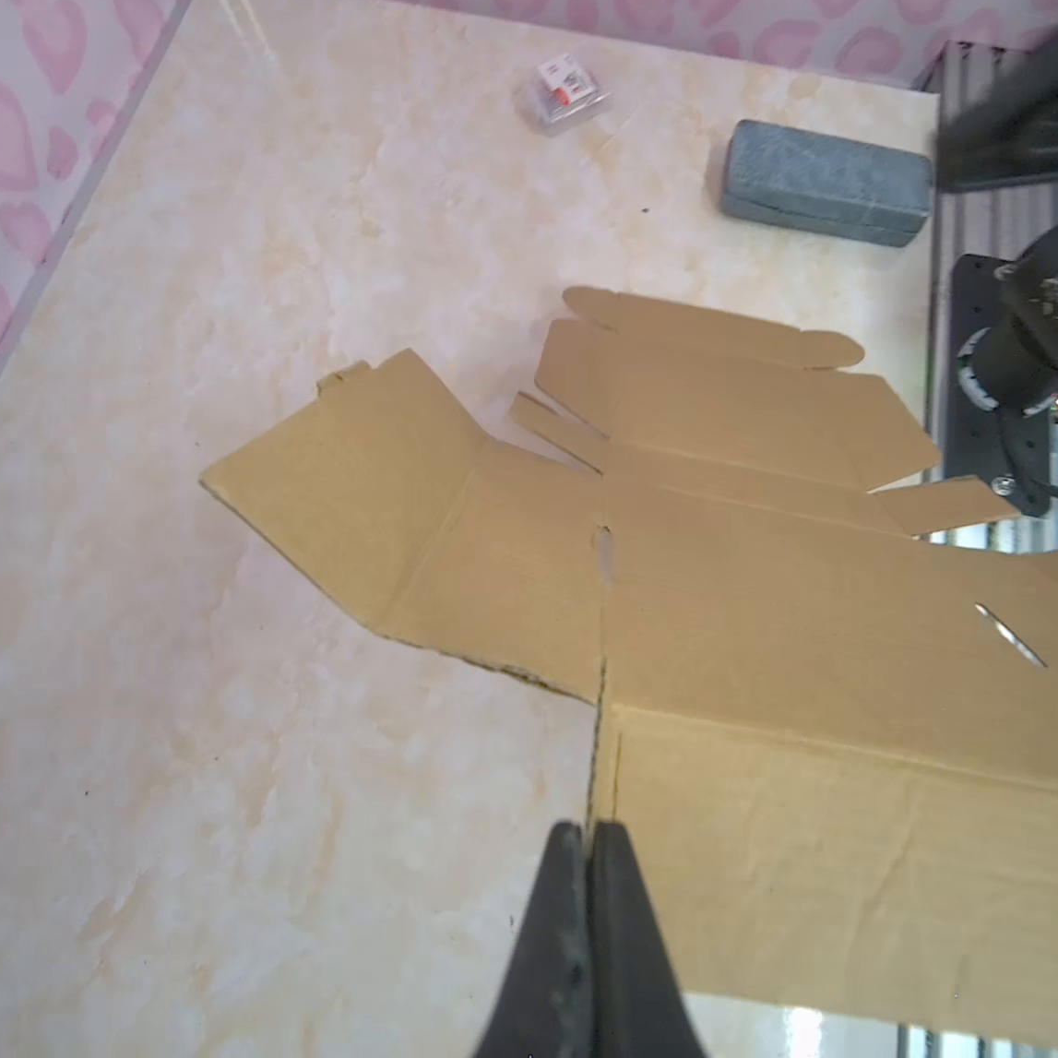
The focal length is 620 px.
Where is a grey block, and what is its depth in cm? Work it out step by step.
Pixel: (826, 187)
Endpoints: (724, 165), (932, 206)
Size in pixels = sqrt((932 - 724)^2 + (206 - 165)^2) = 212 px
True size ≈ 16.5 cm
Distance from the camera = focal length * true size / size in pixels = 620 * 16.5 / 212 = 48.3 cm
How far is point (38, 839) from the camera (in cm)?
38.8
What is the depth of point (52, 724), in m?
0.407
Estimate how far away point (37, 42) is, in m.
0.492
